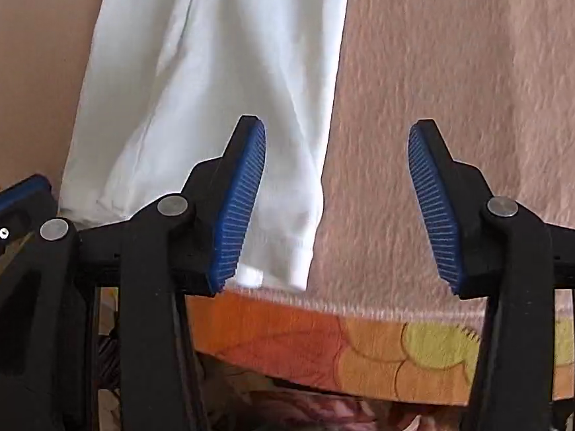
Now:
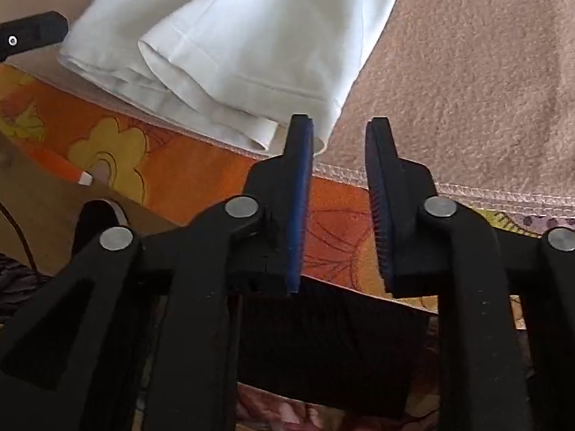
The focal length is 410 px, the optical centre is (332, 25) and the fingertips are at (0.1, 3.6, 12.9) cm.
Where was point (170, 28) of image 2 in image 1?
[118, 176]
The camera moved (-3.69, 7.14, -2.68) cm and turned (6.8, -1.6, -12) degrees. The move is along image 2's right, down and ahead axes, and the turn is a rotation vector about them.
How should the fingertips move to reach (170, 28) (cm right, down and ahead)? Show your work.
In image 1: (118, 176)
Lens distortion: too large to triangulate
Depth by eye ≈ 18.6 cm
Right of the camera ≈ -7.8 cm
Down from the camera ≈ 0.1 cm
From the fingertips = (right, down, depth) − fingertips = (-7.8, 0.1, 18.6) − (0.1, 3.6, 12.9) = (-7.9, -3.5, 5.7) cm
Would closing now pinch that exact spot? no
